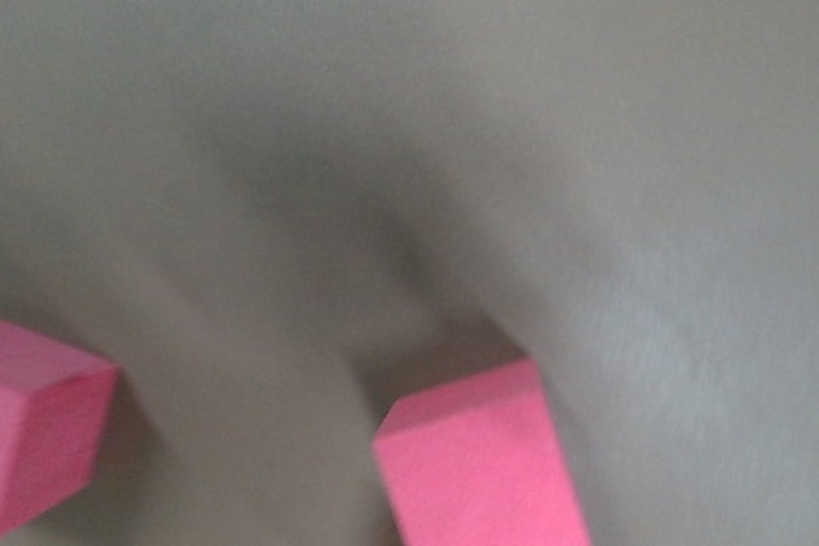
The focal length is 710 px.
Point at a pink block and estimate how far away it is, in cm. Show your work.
Pixel: (471, 460)
Edges: (394, 509), (564, 455)
Span in the image = √((564 − 394)² + (509 − 455)²) = 178 px
True span ≈ 6.1 cm
Distance from the camera = focal length × true span / span in the image = 710 × 6.1 / 178 = 24.3 cm
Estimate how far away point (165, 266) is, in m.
0.301
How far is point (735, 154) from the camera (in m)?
0.277
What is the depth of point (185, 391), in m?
0.307
